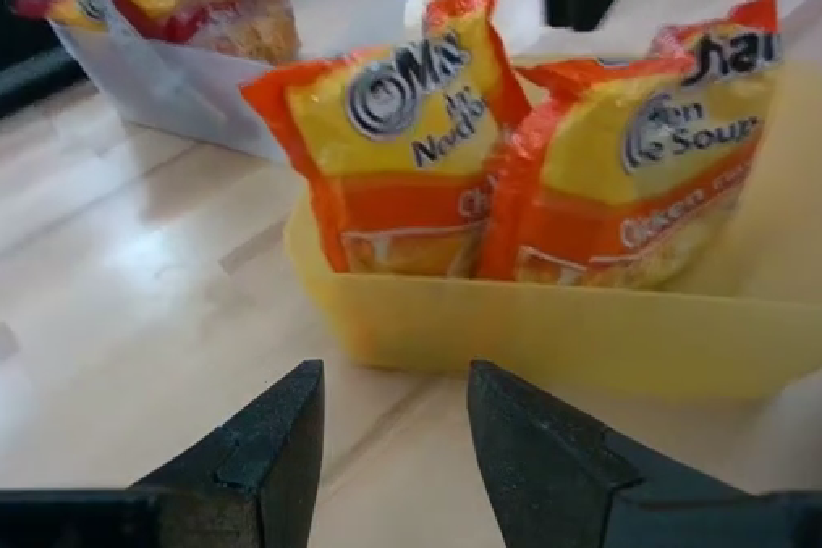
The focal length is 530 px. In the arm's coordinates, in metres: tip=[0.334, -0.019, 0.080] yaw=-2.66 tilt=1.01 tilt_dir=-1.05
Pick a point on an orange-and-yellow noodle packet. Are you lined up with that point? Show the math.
Orange-and-yellow noodle packet: pixel (389, 117)
Spot straight below the gripper: (395, 507)
Gap right in the image ~ 0.002 m
Gap up in the image ~ 0.086 m
Image right, in the arm's axes = (cos(yaw), sin(yaw)) = (cos(-2.66), sin(-2.66)) = (-0.886, -0.463)
Image up, in the arm's axes = (-sin(yaw), cos(yaw)) = (0.463, -0.886)
Move = gap right * image right + gap up * image up = 0.002 * (-0.886, -0.463) + 0.086 * (0.463, -0.886) = (0.038, -0.077) m
Goal = tip + move = (0.334, -0.019) + (0.038, -0.077) = (0.372, -0.096) m
Distance to move = sqrt(0.038**2 + (-0.077)**2) = 0.086 m
Lined up (within 0.02 m)? 0.086 >= 0.02, so no
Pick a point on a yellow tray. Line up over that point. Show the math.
Yellow tray: pixel (753, 320)
Spot straight below the gripper: (395, 507)
Gap right in the image ~ 0.102 m
Gap up in the image ~ 0.031 m
Image right, in the arm's axes = (cos(yaw), sin(yaw)) = (cos(-2.66), sin(-2.66)) = (-0.886, -0.463)
Image up, in the arm's axes = (-sin(yaw), cos(yaw)) = (0.463, -0.886)
Move = gap right * image right + gap up * image up = 0.102 * (-0.886, -0.463) + 0.031 * (0.463, -0.886) = (-0.076, -0.075) m
Goal = tip + move = (0.334, -0.019) + (-0.076, -0.075) = (0.258, -0.094) m
Distance to move = sqrt((-0.076)**2 + (-0.075)**2) = 0.107 m
Lined up before moving (within 0.02 m)? 0.107 >= 0.02, so no
